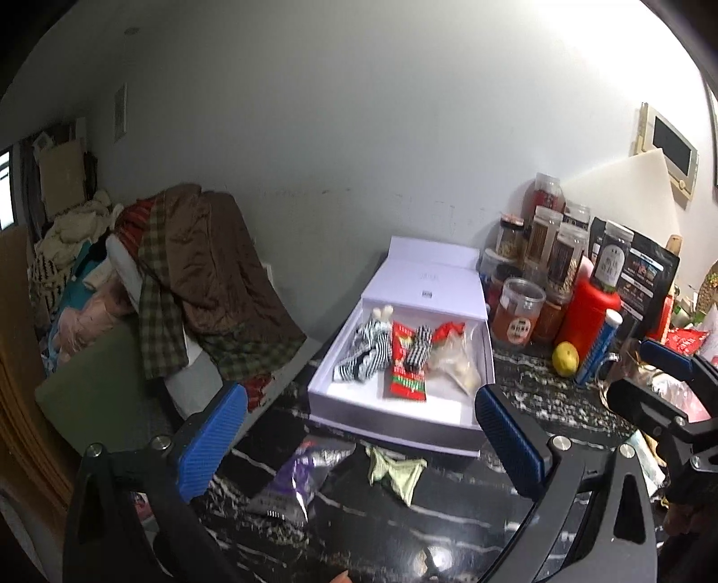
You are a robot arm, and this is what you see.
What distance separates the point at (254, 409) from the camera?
25.3 inches
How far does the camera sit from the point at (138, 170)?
41.5 inches
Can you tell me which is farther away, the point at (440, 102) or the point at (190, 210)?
the point at (190, 210)
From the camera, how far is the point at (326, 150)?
25.7 inches
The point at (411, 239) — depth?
25.7 inches
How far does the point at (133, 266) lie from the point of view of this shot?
20.2 inches
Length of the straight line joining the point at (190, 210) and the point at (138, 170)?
40.6 inches
